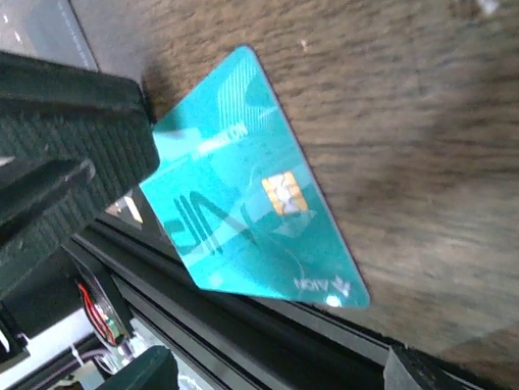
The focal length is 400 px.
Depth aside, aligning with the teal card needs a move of 1.2 centimetres left and 3.9 centimetres up.
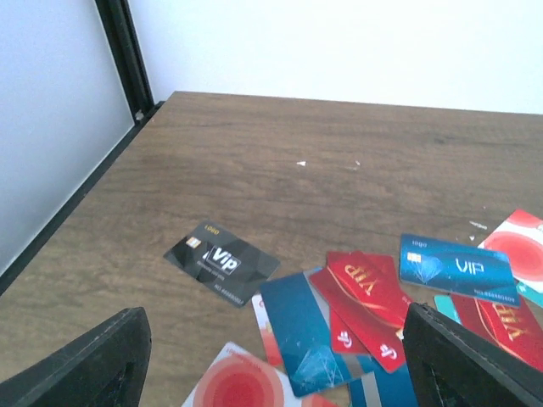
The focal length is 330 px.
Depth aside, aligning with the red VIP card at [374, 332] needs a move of 6.8 centimetres right and 10.3 centimetres down.
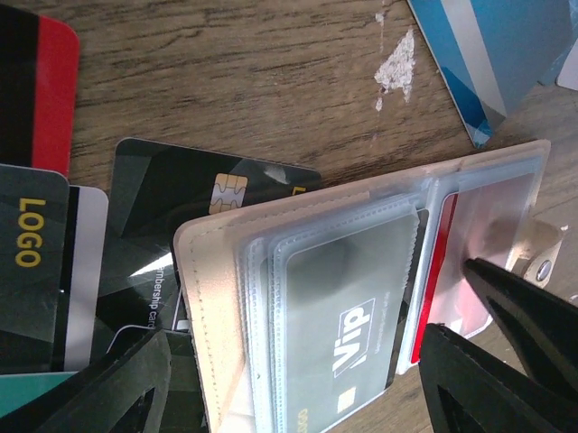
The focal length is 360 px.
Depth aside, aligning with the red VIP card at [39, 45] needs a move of 4.4 centimetres left and 7.3 centimetres up.
